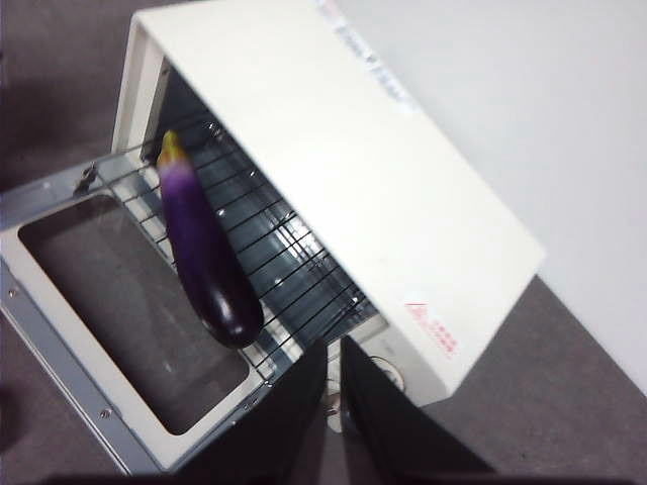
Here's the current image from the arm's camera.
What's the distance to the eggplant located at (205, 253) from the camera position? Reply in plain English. It's 36 centimeters away.
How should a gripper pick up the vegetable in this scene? gently, around its middle, without squeezing hard
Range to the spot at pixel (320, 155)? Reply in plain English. 36 centimeters or so.
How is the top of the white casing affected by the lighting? it's bright and washed out
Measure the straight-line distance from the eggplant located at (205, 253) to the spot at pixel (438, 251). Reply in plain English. ~19 centimeters
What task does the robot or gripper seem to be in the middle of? moving an eggplant into or out of a toaster oven
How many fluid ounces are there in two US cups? There are 16 fluid ounces in two US cups.
